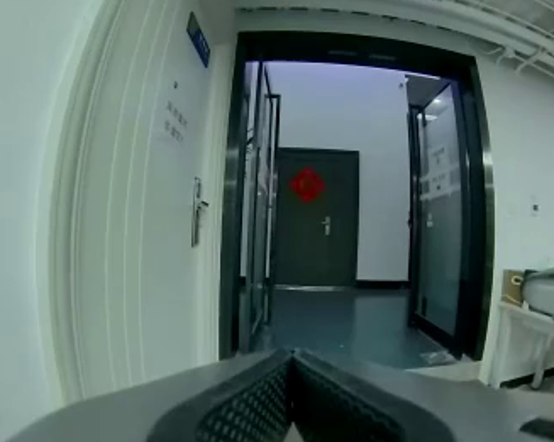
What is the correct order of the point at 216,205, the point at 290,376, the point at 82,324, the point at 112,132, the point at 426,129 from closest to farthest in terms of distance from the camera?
the point at 290,376 < the point at 82,324 < the point at 112,132 < the point at 216,205 < the point at 426,129

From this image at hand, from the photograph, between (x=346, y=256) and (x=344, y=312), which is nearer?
(x=344, y=312)

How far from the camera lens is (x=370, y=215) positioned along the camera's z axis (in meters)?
4.233

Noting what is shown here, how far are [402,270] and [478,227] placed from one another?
9.084ft

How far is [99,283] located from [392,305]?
3.334 metres

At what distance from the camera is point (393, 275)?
162.53 inches

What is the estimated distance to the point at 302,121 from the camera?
4405 mm

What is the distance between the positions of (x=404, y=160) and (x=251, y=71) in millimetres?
3490

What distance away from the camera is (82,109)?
446 mm

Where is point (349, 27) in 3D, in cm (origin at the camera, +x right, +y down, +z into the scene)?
(56.2, -152.8, 168.6)

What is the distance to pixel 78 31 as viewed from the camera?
0.387 meters

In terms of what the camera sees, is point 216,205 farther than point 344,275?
No

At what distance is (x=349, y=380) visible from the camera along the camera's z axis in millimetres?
70

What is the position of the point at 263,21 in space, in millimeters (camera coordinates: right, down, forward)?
(-122, -1605, 1744)

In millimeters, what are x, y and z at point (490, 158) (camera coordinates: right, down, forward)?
(1609, -476, 1554)

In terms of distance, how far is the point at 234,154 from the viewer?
1.635 m

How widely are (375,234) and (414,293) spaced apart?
1.982 m

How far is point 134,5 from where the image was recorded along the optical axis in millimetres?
578

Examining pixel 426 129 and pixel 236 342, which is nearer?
pixel 236 342

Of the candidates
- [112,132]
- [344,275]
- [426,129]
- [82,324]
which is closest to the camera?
[82,324]

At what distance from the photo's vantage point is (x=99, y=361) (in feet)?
1.727

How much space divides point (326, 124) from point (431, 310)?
11.504 feet

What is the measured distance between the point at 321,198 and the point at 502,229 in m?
2.981
